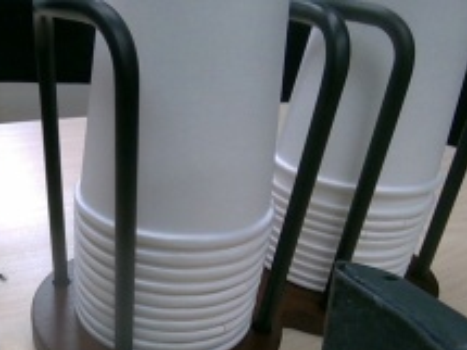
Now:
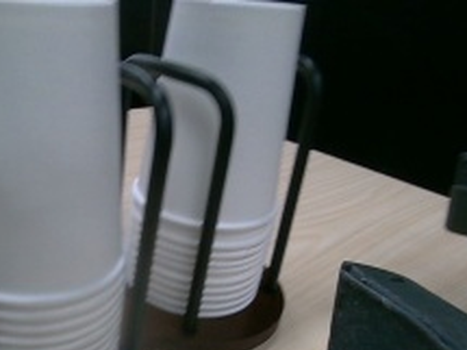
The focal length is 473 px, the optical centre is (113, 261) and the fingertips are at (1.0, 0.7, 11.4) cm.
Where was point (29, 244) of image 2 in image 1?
[183, 174]
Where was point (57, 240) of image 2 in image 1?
[212, 172]
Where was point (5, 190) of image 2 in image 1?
[166, 111]
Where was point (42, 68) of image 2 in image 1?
out of view
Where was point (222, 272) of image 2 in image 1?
[373, 245]
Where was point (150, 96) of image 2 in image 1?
[326, 22]
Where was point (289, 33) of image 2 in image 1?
out of view
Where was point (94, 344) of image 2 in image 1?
[233, 301]
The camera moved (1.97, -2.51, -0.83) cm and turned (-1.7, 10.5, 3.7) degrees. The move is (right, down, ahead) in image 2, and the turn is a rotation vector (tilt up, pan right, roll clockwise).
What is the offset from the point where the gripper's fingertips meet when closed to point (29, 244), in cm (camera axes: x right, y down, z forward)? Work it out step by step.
In image 1: (183, 174)
Lens distortion: small
With the camera's turn undone = (183, 174) rotated by (1.7, -10.5, -3.7) degrees = (90, 159)
Parallax in y = 159 - 244 = -85 px
Pixels from centre = 159 - 261 = -102 px
Depth = (focal length * move down - pixels from centre * move ahead) / parallax = (473 * (-2.51) - (-102) * (-0.83)) / (-85) = (-1187.23 - 84.66) / (-85) = -1271.89 / (-85) = 15.0 cm
Right of the camera = (x - centre x) * depth / focal length = (29 - 113) * 15.0 / 473 = -2.7 cm
Down from the camera = (y - centre y) * depth / focal length = (244 - 261) * 15.0 / 473 = -0.5 cm
From the fingertips = (right, down, depth) - fingertips = (-2.7, -0.5, 15.0) - (1.0, 0.7, 11.4) = (-3.7, -1.2, 3.6) cm
Would closing now pinch that exact spot? no
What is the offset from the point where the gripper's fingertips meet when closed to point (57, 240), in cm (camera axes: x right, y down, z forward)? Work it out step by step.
In image 1: (212, 172)
Lens distortion: small
With the camera's turn undone = (212, 172) rotated by (1.7, -10.5, -3.7) degrees = (118, 156)
Parallax in y = 156 - 240 = -84 px
Pixels from centre = 156 - 261 = -105 px
Depth = (focal length * move down - pixels from centre * move ahead) / parallax = (473 * (-2.51) - (-105) * (-0.83)) / (-84) = (-1187.23 - 87.15) / (-84) = -1274.38 / (-84) = 15.2 cm
Right of the camera = (x - centre x) * depth / focal length = (57 - 113) * 15.2 / 473 = -1.8 cm
Down from the camera = (y - centre y) * depth / focal length = (240 - 261) * 15.2 / 473 = -0.7 cm
From the fingertips = (right, down, depth) - fingertips = (-1.8, -0.7, 15.2) - (1.0, 0.7, 11.4) = (-2.8, -1.4, 3.8) cm
Would closing now pinch that exact spot? no
